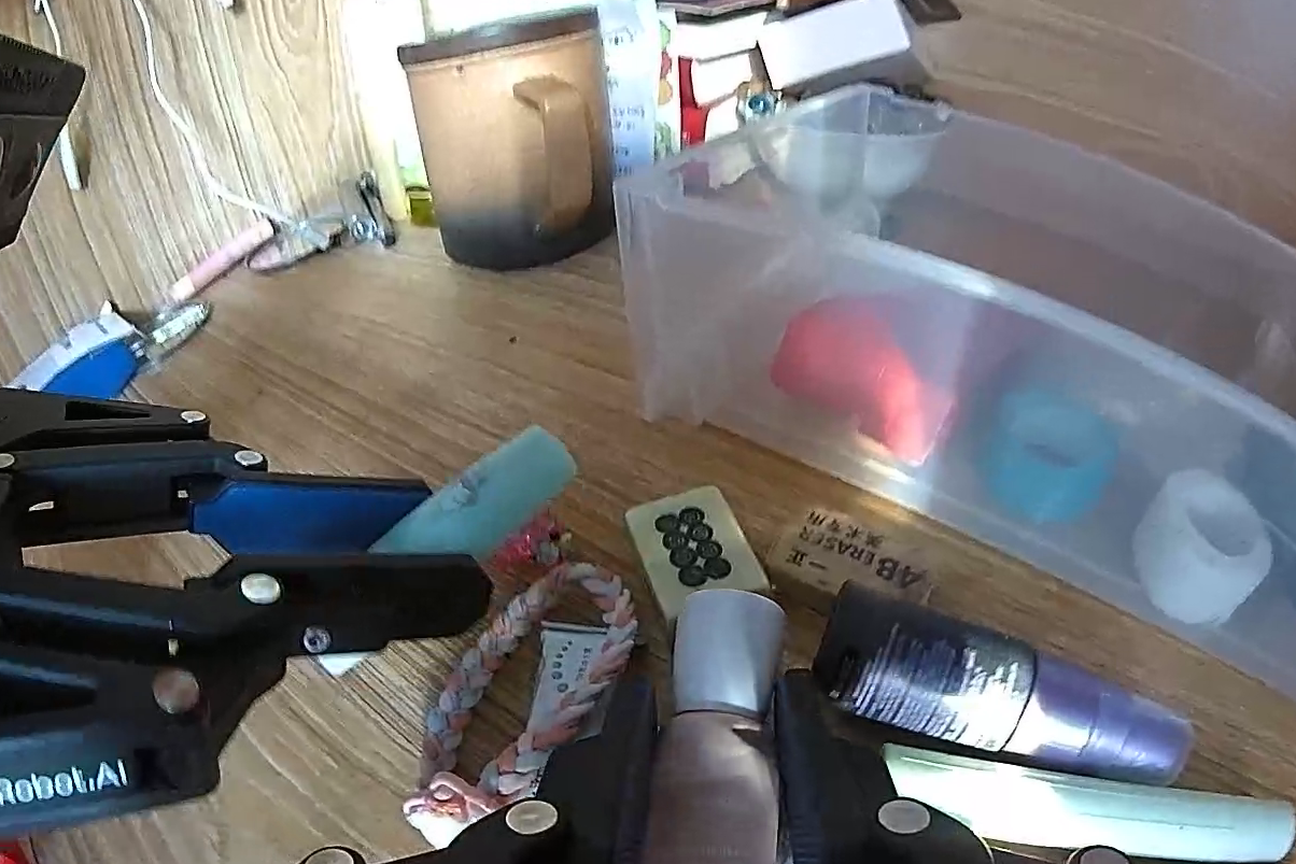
Compared with the left side of the image, does the right side show less or more of the purple tube?
Options: less | more
more
If a vertical line is drawn on the image halfway between the white tape roll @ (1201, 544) and the purple tube, is the white tape roll to its left or right?
Options: right | left
right
Panning which way, right or left, would carry the white tape roll out of view before it ever reaches the centre?
Options: left | right
left
